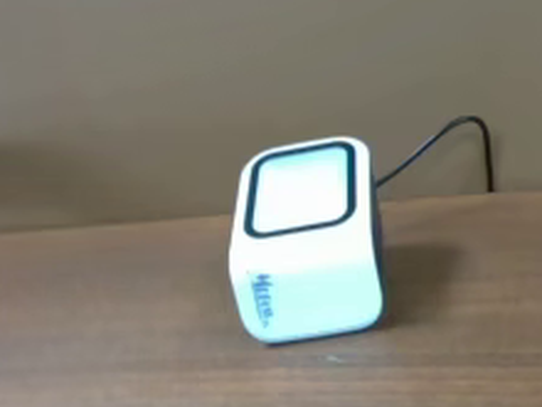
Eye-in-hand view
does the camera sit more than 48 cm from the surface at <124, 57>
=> Yep
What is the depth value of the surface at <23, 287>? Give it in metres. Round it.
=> 0.70 m
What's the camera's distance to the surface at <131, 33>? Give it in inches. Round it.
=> 27 in
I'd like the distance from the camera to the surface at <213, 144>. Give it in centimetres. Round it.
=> 70 cm
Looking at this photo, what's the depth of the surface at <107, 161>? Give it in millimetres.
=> 758 mm
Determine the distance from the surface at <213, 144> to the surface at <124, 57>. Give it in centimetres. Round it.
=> 10 cm
